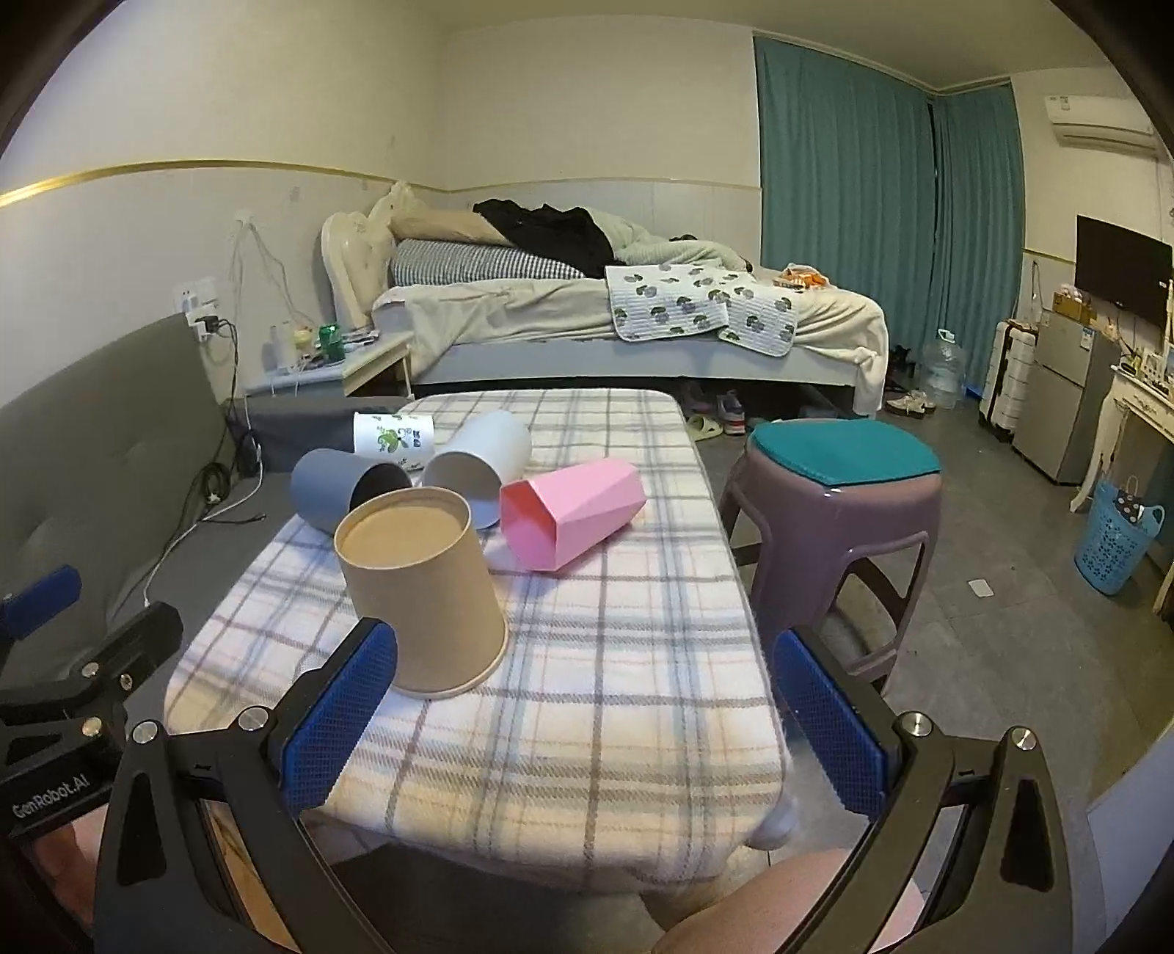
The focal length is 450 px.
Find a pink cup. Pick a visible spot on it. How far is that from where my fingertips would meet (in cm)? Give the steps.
Where the fingertips would meet: at (590, 618), depth ≈ 12.9 cm
Pink cup: at (556, 514), depth ≈ 27.7 cm
Forward = object depth - fingertip depth = 27.7 - 12.9 = 14.8 cm
Right of the fingertips ≈ -2.0 cm
Down from the fingertips ≈ -2.3 cm
Total distance = √(forward² + right² + down²) = √(14.8² + (-2.0)² + (-2.3)²) = 15.1 cm
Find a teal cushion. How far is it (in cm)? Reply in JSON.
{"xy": [829, 452], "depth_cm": 55.7}
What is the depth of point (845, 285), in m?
2.66
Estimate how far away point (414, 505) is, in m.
0.24
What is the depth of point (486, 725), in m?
0.21
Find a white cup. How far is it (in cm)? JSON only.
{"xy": [486, 455], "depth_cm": 33.4}
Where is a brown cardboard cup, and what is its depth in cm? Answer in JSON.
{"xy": [409, 551], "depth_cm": 20.5}
